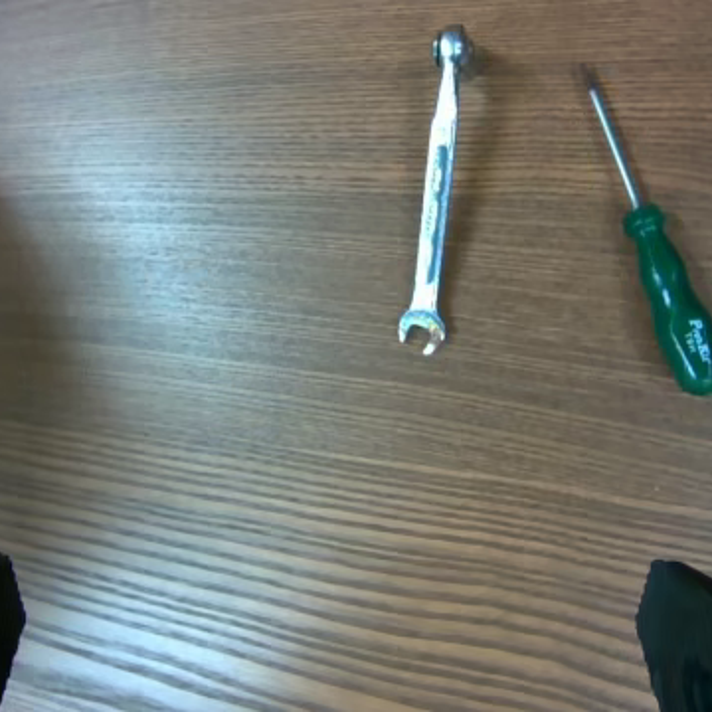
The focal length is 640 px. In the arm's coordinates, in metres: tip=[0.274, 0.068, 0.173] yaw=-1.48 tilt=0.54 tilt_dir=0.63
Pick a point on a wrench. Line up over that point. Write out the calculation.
Wrench: at (455, 50)
Going straight down, the gripper lands at: (458, 449)
Error right in the image ≈ 0.002 m
Error up in the image ≈ 0.156 m
Image right, in the arm's axes = (cos(yaw), sin(yaw)) = (cos(-1.48), sin(-1.48)) = (0.091, -0.996)
Image up, in the arm's axes = (-sin(yaw), cos(yaw)) = (0.996, 0.091)
Move = error right × image right + error up × image up = 0.002 × (0.091, -0.996) + 0.156 × (0.996, 0.091) = (0.156, 0.012) m
Goal = tip + move = (0.274, 0.068) + (0.156, 0.012) = (0.430, 0.080) m
Distance to move = √(0.156² + 0.012²) = 0.156 m
Lined up before the move (within 0.02 m)? 0.156 ≥ 0.02, so no
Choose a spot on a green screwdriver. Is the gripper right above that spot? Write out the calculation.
Green screwdriver: at (687, 339)
Going straight down, the gripper lands at: (458, 449)
Error right in the image ≈ 0.084 m
Error up in the image ≈ 0.046 m
Image right, in the arm's axes = (cos(yaw), sin(yaw)) = (cos(-1.48), sin(-1.48)) = (0.091, -0.996)
Image up, in the arm's axes = (-sin(yaw), cos(yaw)) = (0.996, 0.091)
Move = error right × image right + error up × image up = 0.084 × (0.091, -0.996) + 0.046 × (0.996, 0.091) = (0.053, -0.079) m
Goal = tip + move = (0.274, 0.068) + (0.053, -0.079) = (0.327, -0.011) m
Distance to move = √(0.053² + (-0.079)²) = 0.095 m
Lined up (within 0.02 m)? 0.095 ≥ 0.02, so no
